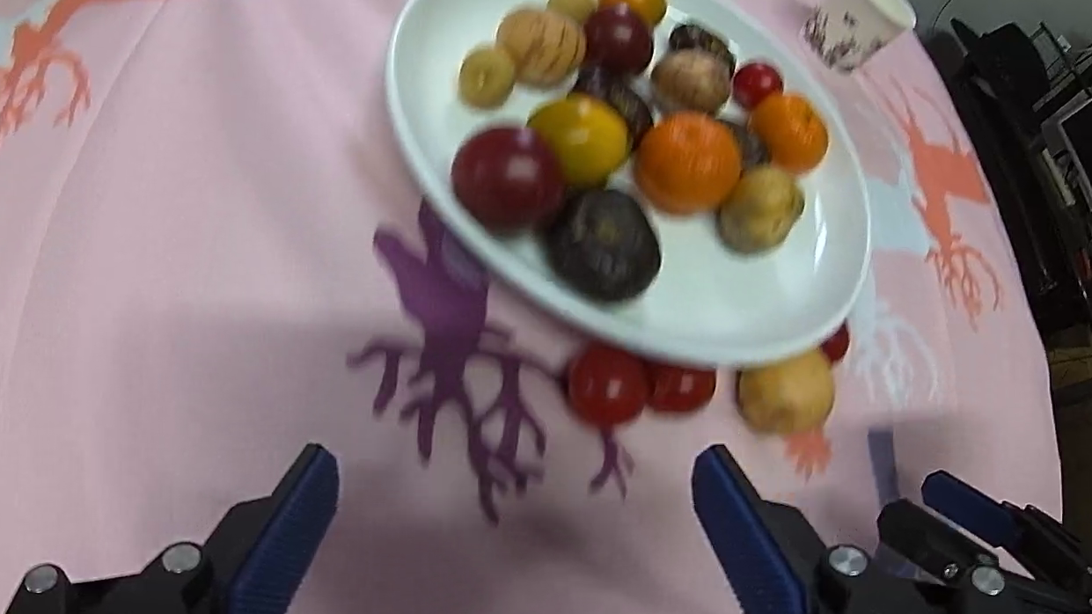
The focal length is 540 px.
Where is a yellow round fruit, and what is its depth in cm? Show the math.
Pixel: (589, 137)
Endpoints: (560, 99), (610, 174)
Size in pixels = sqrt((610 - 560)^2 + (174 - 99)^2) = 90 px
Physical size ≈ 3.5 cm
Depth = focal length * physical size / size in pixels = 540 * 3.5 / 90 = 21.0 cm
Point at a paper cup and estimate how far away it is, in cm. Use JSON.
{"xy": [862, 14], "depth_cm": 28.0}
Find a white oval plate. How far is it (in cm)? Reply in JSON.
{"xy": [715, 308], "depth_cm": 22.5}
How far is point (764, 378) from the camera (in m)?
0.207
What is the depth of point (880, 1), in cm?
29.8
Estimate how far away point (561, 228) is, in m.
0.195
